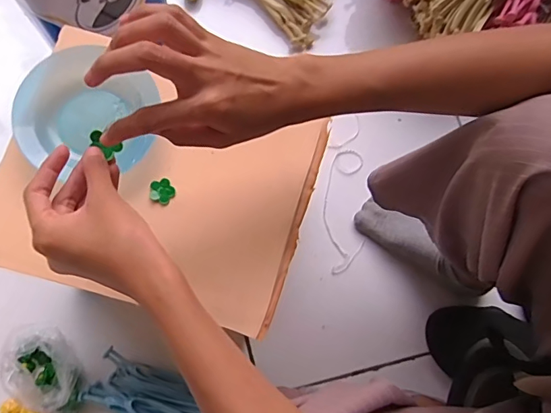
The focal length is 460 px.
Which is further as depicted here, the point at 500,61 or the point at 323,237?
the point at 323,237

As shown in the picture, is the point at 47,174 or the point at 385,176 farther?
the point at 385,176

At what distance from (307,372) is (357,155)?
32.4 cm

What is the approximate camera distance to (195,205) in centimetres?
42.2

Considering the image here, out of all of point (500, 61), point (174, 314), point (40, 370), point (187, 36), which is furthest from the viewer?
point (40, 370)

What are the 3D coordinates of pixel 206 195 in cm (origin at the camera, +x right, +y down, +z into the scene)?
(-6.5, -1.0, 42.5)

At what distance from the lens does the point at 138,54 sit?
27.2 cm

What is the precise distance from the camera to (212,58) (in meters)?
0.305

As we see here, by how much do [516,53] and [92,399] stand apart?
1.926 feet

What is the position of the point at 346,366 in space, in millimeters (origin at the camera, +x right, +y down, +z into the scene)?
(98, 223, 629)

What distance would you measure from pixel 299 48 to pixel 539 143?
1.642 ft

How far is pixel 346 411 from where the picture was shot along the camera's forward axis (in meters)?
0.328

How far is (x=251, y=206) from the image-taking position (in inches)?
16.74

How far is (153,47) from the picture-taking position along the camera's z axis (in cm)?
27.4

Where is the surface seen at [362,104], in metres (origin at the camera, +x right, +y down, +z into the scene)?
(0.064, -0.074, 0.346)

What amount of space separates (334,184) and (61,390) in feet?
1.506

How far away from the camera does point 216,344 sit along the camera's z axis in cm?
26.9

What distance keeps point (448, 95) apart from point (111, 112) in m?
0.295

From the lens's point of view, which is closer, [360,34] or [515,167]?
[515,167]

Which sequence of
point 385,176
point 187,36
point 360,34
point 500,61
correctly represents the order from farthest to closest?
point 360,34 > point 385,176 > point 500,61 > point 187,36

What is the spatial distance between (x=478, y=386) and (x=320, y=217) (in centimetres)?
29.4

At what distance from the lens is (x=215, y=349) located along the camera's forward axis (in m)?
0.266

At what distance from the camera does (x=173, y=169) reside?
426 millimetres
